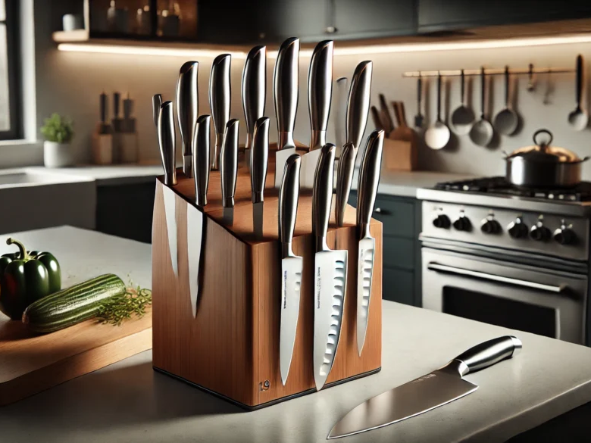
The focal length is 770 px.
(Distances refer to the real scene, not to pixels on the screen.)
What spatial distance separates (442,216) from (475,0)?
0.92 meters

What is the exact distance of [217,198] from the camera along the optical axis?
1.00m

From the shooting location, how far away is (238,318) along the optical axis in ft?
3.02

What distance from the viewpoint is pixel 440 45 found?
149 inches

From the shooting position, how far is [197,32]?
13.9 ft

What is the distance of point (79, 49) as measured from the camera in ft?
13.3

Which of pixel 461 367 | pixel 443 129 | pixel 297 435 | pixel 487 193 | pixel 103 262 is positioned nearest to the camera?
pixel 297 435

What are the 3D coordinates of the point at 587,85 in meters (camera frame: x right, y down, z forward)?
(1.26, -0.59, 3.36)

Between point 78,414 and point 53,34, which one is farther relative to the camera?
point 53,34

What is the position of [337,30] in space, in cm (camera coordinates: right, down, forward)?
(20, -93, 372)

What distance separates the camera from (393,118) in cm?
407

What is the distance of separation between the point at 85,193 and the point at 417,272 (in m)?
1.53

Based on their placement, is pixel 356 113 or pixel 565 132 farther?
pixel 565 132

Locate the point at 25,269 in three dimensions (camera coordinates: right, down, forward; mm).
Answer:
(-441, 78, 1232)

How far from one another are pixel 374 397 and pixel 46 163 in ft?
11.0

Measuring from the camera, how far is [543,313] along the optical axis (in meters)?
2.84

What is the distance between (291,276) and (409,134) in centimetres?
311

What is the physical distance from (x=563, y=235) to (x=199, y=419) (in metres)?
2.09

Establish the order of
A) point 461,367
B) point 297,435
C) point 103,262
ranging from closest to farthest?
point 297,435 < point 461,367 < point 103,262

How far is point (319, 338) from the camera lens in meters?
0.97

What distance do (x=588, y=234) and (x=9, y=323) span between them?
82.4 inches

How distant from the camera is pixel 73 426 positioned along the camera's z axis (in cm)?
89

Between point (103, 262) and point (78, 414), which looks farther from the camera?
point (103, 262)
